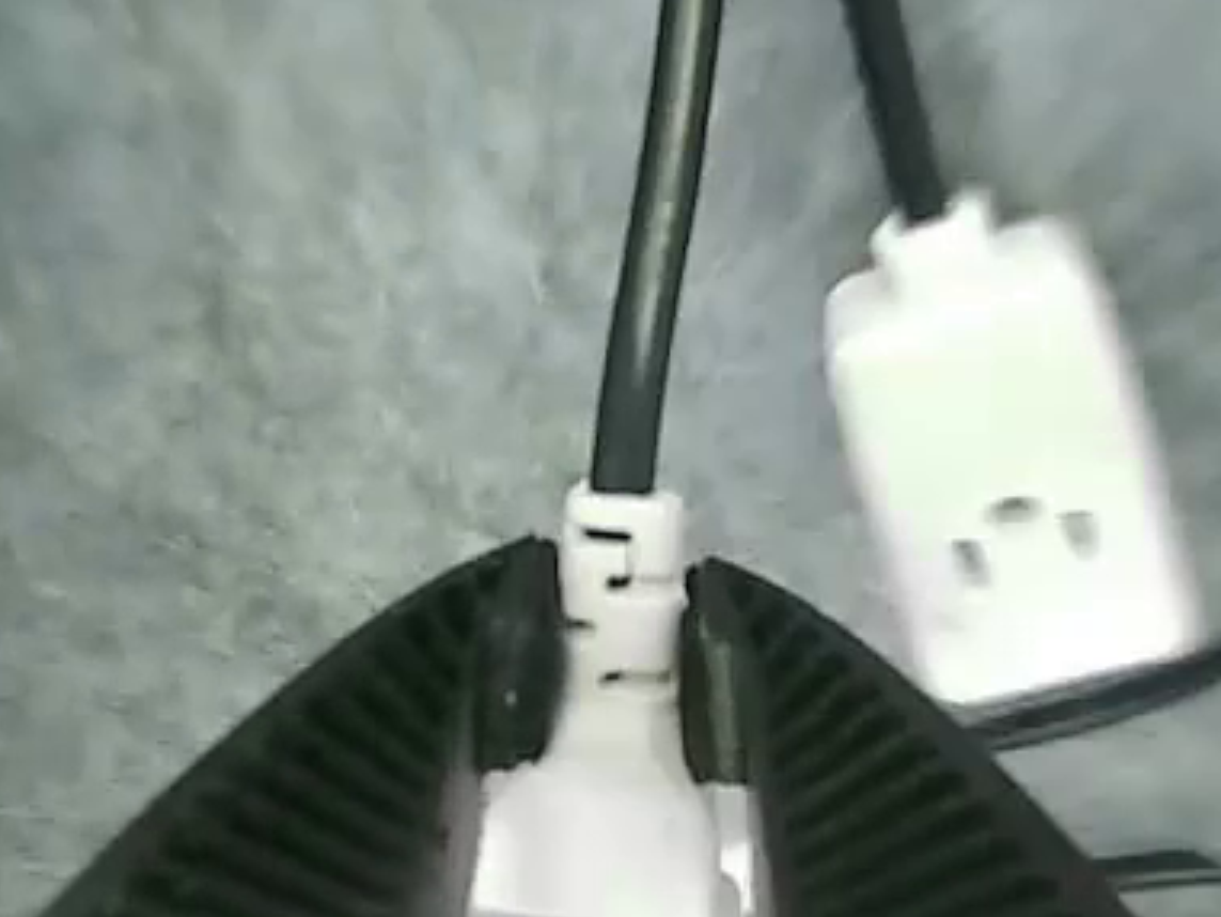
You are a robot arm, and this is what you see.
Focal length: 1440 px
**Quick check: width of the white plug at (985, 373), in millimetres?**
29mm

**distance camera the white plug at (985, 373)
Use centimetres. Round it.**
14cm

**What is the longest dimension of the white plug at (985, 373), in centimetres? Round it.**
5cm

